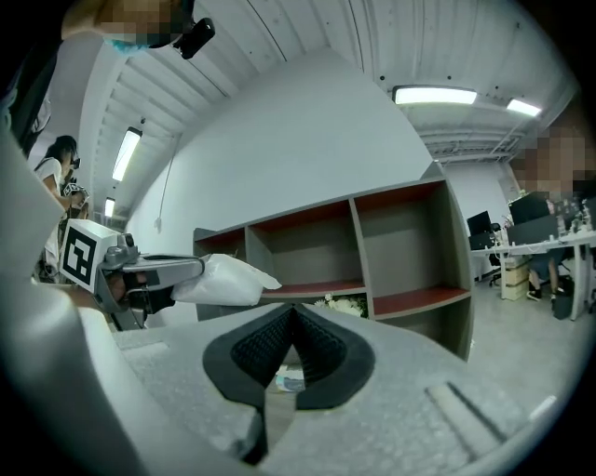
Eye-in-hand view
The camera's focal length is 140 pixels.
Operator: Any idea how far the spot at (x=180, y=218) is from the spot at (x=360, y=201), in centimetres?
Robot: 108.8 cm
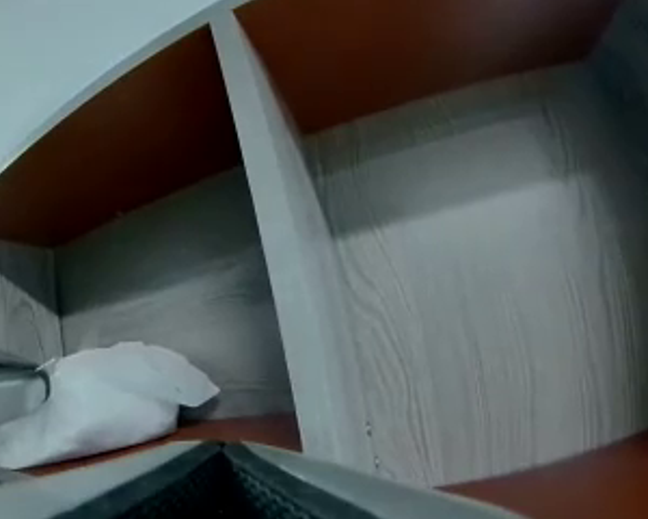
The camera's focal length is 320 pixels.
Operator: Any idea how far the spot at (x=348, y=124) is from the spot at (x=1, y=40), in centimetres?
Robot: 78.6 cm
